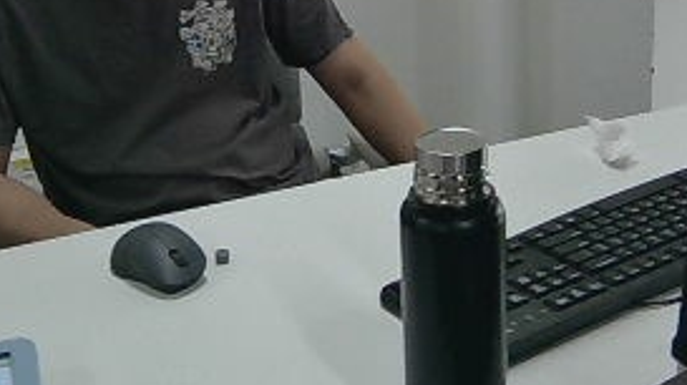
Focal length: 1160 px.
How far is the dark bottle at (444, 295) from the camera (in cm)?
75.8
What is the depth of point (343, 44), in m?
1.597
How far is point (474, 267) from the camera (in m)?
0.755
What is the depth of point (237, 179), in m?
1.512
